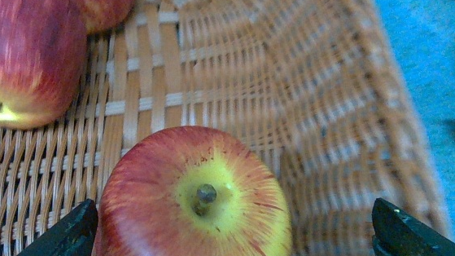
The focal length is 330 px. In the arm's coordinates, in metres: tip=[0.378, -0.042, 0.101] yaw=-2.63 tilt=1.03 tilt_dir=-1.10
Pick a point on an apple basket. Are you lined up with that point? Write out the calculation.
Apple basket: at (251, 37)
Going straight down, the gripper lands at: (226, 207)
Offset right in the picture ~ 0.029 m
Offset up in the picture ~ 0.133 m
Picture right, in the arm's axes = (cos(yaw), sin(yaw)) = (cos(-2.63), sin(-2.63)) = (-0.872, -0.490)
Picture up, in the arm's axes = (-sin(yaw), cos(yaw)) = (0.490, -0.872)
Move = offset right * picture right + offset up * picture up = 0.029 * (-0.872, -0.490) + 0.133 * (0.490, -0.872) = (0.040, -0.130) m
Goal = tip + move = (0.378, -0.042) + (0.040, -0.130) = (0.418, -0.172) m
Length of the move = sqrt(0.040**2 + (-0.130)**2) = 0.136 m
Lined up (within 0.02 m)? 0.136 >= 0.02, so no
